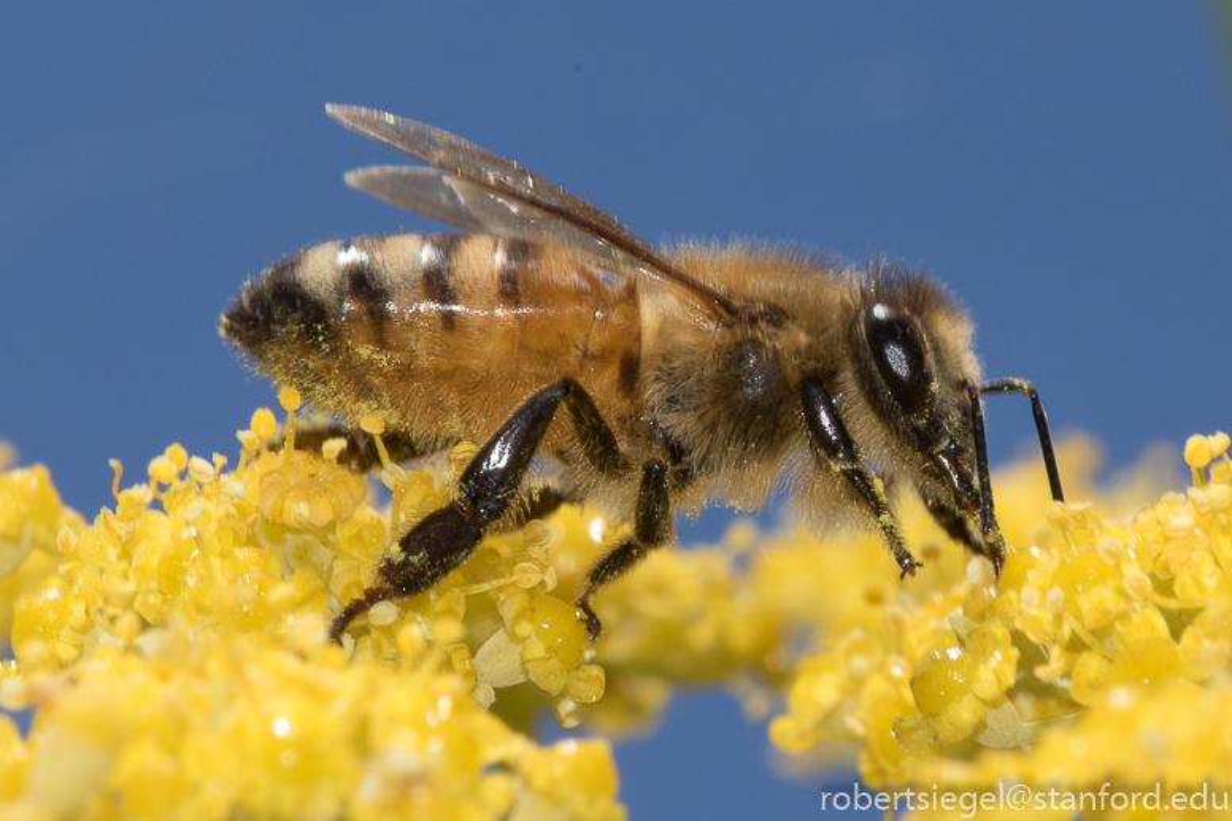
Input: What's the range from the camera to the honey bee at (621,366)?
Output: Around 1.6 inches.
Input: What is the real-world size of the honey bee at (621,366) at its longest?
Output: Maybe 0.5 inches.
